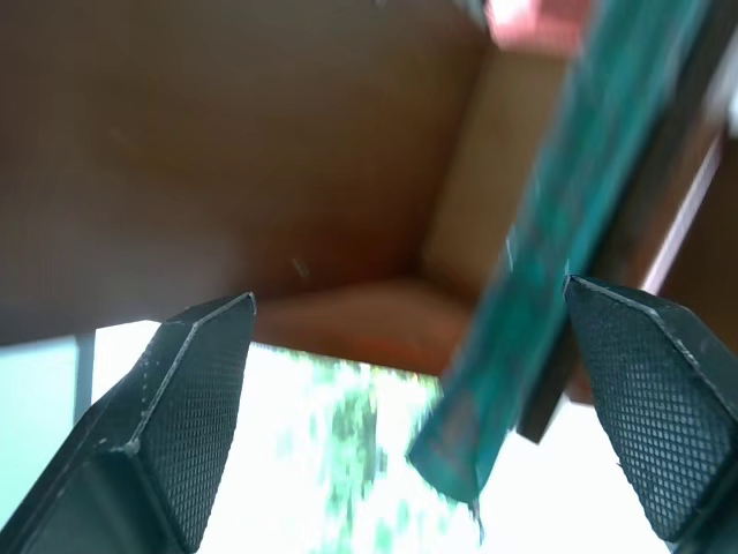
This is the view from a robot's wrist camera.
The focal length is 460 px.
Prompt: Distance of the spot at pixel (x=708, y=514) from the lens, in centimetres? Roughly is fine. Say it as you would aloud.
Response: six centimetres

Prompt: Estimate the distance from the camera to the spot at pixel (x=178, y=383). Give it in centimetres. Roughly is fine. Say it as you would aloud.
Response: seven centimetres

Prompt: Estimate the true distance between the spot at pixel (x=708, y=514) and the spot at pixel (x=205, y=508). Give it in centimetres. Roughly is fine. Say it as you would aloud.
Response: eight centimetres

